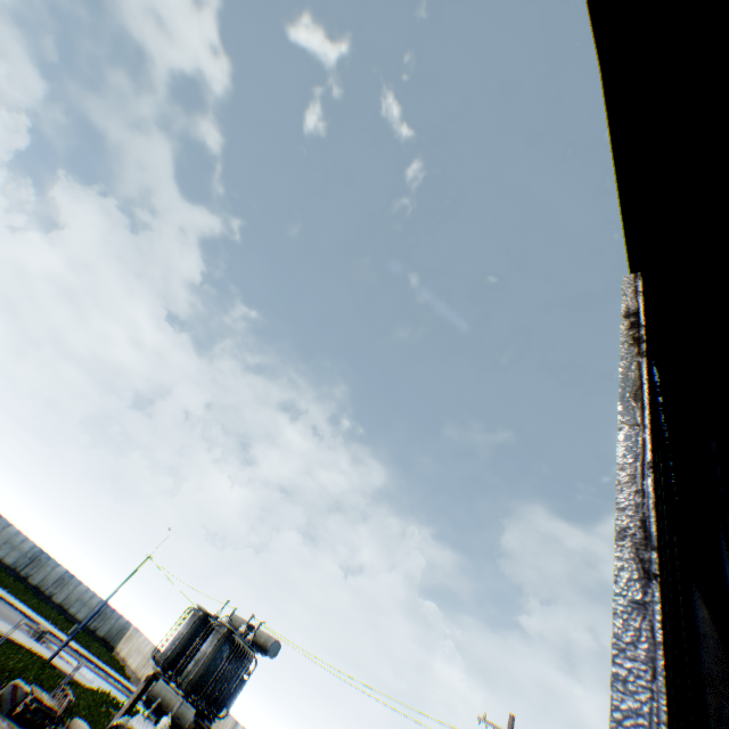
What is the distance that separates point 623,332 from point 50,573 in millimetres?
61372

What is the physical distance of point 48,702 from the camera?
15633 mm

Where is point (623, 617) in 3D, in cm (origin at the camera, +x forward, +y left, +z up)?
(201, -143, -140)

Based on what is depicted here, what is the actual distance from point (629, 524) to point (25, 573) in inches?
2391

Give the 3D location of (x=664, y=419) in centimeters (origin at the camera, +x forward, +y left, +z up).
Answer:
(608, -501, -92)

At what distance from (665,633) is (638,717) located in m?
1.44

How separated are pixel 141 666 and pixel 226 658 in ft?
128

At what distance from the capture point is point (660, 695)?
1.71m

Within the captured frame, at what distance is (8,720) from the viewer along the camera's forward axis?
1435cm

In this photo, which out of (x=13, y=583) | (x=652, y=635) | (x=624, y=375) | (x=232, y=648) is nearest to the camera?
(x=652, y=635)

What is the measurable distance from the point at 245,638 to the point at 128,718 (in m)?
7.09

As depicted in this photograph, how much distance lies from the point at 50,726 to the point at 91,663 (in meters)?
27.0

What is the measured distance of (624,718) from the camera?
170 centimetres

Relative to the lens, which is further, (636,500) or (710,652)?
(710,652)

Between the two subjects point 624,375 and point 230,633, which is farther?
point 230,633

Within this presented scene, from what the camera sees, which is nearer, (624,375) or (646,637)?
(646,637)

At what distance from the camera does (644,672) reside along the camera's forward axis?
180 centimetres

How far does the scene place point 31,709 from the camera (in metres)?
15.2

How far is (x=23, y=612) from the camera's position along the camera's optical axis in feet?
104

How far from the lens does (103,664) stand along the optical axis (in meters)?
36.4

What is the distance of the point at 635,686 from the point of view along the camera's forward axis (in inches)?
69.8

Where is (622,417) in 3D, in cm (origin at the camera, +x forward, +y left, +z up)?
(315, -223, -46)

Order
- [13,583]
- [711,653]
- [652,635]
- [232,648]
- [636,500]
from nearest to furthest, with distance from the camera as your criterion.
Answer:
[652,635] → [636,500] → [711,653] → [232,648] → [13,583]
